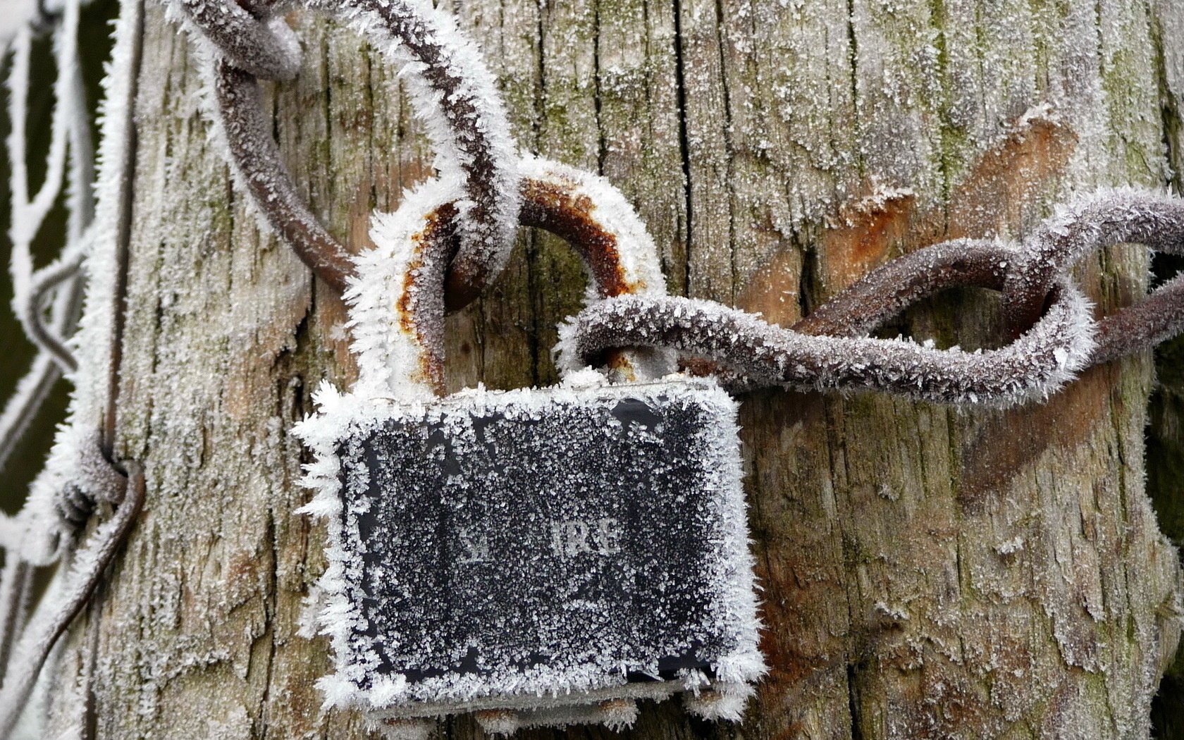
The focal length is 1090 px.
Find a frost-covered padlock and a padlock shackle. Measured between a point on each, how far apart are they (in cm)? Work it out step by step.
Frost-covered padlock: at (525, 513), depth ≈ 13.1 cm
Padlock shackle: at (428, 254), depth ≈ 14.4 cm
Gap in the image plane ≈ 3.5 cm
Depth gap = 14.4 − 13.1 = 1.3 cm
Straight-line distance = √(gap in the image plane² + depth gap²) = √(3.5² + 1.3²) = 3.7 cm
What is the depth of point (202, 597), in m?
0.16
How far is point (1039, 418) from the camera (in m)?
0.15
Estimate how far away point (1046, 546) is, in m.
0.15
